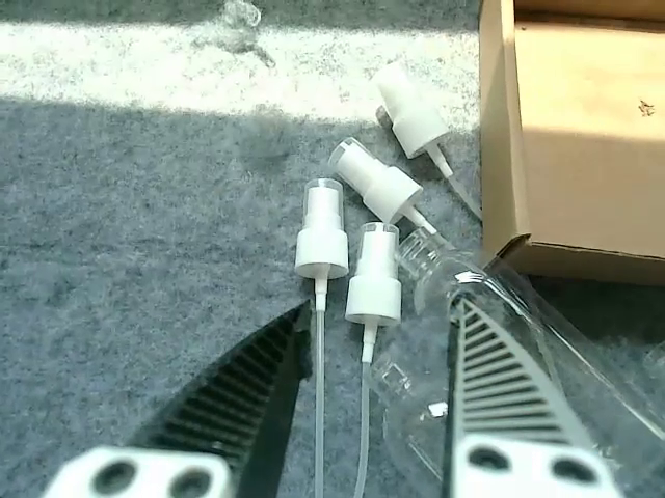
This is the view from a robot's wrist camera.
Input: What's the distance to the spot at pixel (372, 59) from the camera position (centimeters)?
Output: 24.6 cm
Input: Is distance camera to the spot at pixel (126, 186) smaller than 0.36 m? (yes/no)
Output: yes
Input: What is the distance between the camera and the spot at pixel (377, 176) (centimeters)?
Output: 20.5 cm
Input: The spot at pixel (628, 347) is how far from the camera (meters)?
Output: 0.197 m
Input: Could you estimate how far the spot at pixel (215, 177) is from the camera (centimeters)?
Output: 22.7 cm
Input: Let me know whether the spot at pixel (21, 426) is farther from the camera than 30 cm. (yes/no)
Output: no
